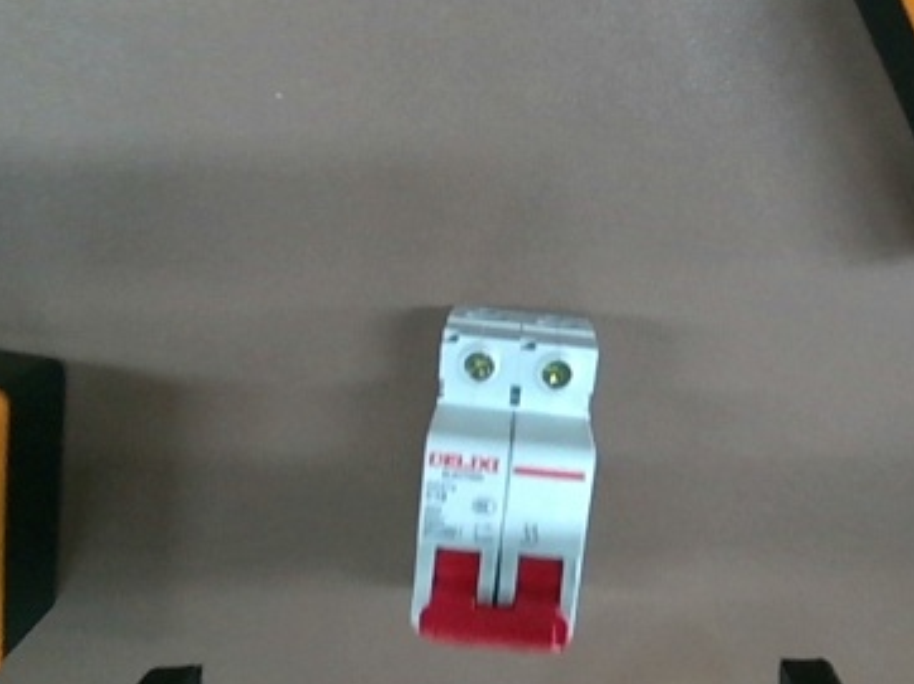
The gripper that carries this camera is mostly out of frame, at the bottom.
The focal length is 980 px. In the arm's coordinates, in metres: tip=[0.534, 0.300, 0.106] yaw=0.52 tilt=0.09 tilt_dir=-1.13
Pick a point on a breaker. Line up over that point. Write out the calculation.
Breaker: at (508, 473)
Going straight down, the gripper lands at: (504, 565)
Error right in the picture ~ 0.001 m
Error up in the picture ~ 0.020 m
Picture right, in the arm's axes = (cos(yaw), sin(yaw)) = (cos(0.52), sin(0.52)) = (0.868, 0.497)
Picture up, in the arm's axes = (-sin(yaw), cos(yaw)) = (-0.497, 0.868)
Move = error right * picture right + error up * picture up = 0.001 * (0.868, 0.497) + 0.020 * (-0.497, 0.868) = (-0.009, 0.018) m
New position = tip + move = (0.534, 0.300) + (-0.009, 0.018) = (0.525, 0.318) m
Distance to move = sqrt((-0.009)**2 + 0.018**2) = 0.02012 m
Lined up before the move (within 0.02 m)? 0.02012 >= 0.02, so no
